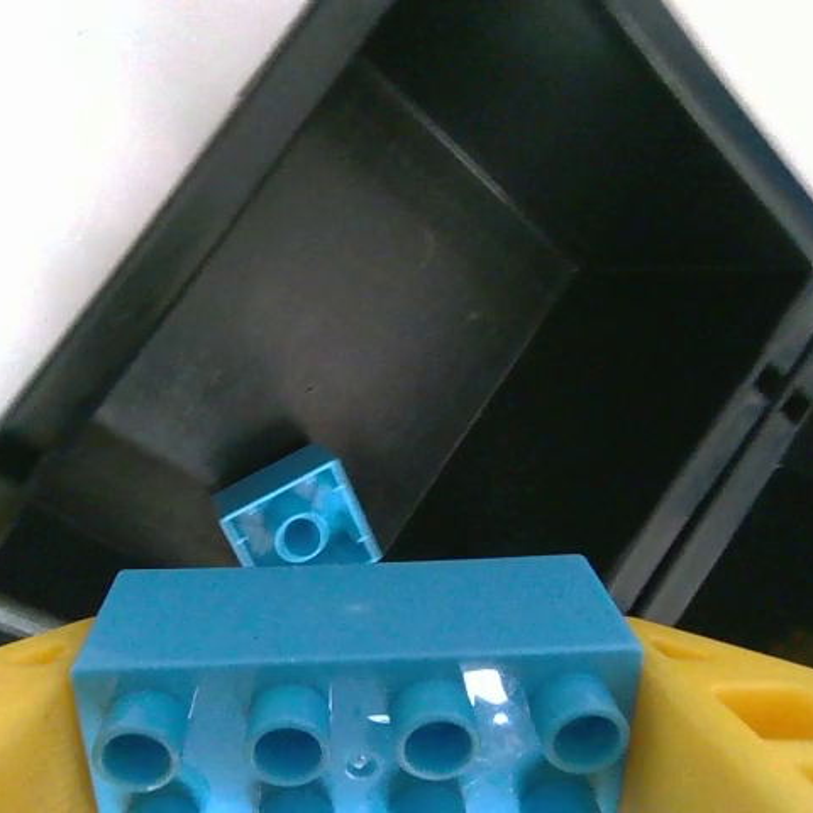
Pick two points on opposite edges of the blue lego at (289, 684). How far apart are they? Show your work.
Physical size ~ 6.5 cm
Edge pixels: (73, 684), (637, 684)
Size in the image = 637 - 73 = 564 px
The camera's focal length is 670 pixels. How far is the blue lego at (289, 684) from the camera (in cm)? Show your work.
Depth = focal length * physical size / size in the image = 670 * 6.5 / 564 = 7.7 cm
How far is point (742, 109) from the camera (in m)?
0.127
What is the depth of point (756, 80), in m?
0.219
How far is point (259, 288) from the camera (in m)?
0.176
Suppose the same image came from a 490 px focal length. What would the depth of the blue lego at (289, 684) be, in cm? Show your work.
Depth = focal length * physical size / size in the image = 490 * 6.5 / 564 = 5.6 cm
